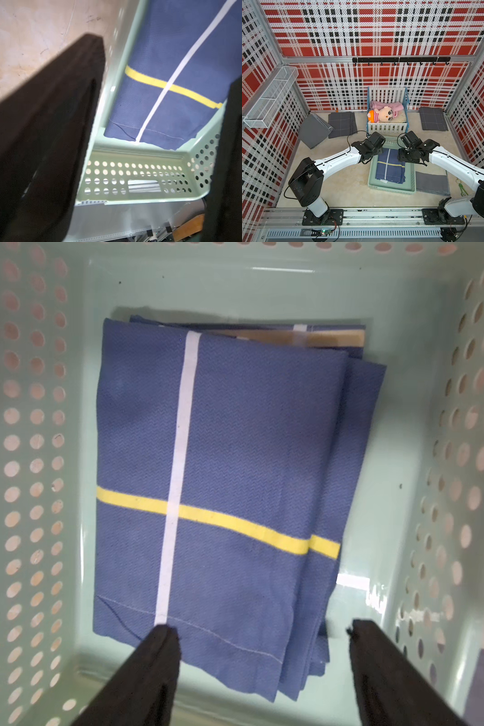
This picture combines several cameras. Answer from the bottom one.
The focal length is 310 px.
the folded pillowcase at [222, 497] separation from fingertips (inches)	4
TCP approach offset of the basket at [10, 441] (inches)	4
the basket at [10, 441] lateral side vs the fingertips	left
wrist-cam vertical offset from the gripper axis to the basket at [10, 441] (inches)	up by 1
